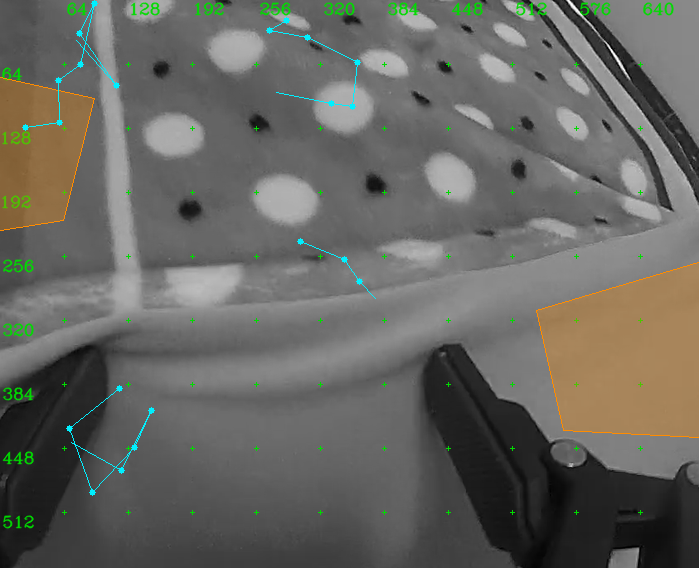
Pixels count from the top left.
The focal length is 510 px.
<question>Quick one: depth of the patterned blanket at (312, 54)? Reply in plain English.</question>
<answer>From where the picture was taken, the patterned blanket at (312, 54) is about 174 mm away.</answer>
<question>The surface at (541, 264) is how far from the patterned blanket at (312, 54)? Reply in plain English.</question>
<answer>The straight-line distance between the patterned blanket at (312, 54) and the surface at (541, 264) is 110 mm.</answer>
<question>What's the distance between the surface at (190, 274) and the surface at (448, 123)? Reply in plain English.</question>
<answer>A string stretched from the surface at (190, 274) to the surface at (448, 123) would measure 110 mm.</answer>
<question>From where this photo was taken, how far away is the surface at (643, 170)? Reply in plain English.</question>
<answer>Measured from the camera, the surface at (643, 170) is 225 mm away.</answer>
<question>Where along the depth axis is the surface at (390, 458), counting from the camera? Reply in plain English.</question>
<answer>The range from the camera to the surface at (390, 458) is 127 mm.</answer>
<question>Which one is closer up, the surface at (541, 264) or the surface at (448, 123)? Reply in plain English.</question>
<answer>Between the surface at (541, 264) and the surface at (448, 123), the one more in the foreground is the surface at (541, 264).</answer>
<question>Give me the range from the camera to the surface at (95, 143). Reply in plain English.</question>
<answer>From the viewpoint of this photo, the surface at (95, 143) is 142 mm away.</answer>
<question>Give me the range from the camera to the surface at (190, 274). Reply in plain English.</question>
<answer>From the viewpoint of this photo, the surface at (190, 274) is 131 mm away.</answer>
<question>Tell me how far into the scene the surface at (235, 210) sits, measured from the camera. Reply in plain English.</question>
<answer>The depth of the surface at (235, 210) is 145 mm.</answer>
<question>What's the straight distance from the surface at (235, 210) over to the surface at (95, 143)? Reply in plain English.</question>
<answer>The straight-line distance between the surface at (235, 210) and the surface at (95, 143) is 52 mm.</answer>
